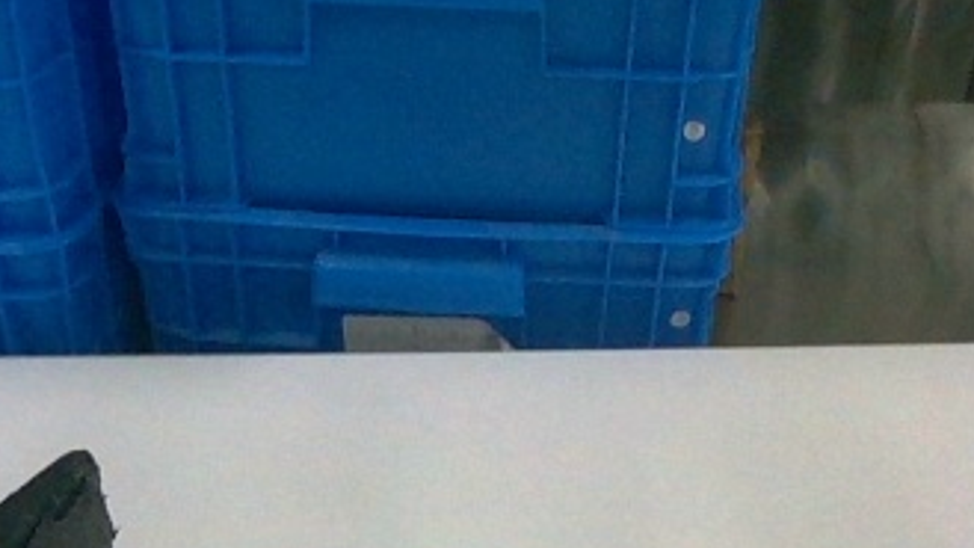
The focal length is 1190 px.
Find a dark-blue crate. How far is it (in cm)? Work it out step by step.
Pixel: (401, 57)
Edge pixels: (117, 38), (747, 71)
Span in the image = √((747 - 117)² + (71 - 38)²) = 631 px
Physical span ≈ 29.2 cm
Distance = focal length · physical span / span in the image = 1190 · 29.2 / 631 = 55.1 cm
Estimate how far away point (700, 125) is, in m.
0.57
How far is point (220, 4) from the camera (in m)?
0.54
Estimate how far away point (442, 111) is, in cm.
56.3
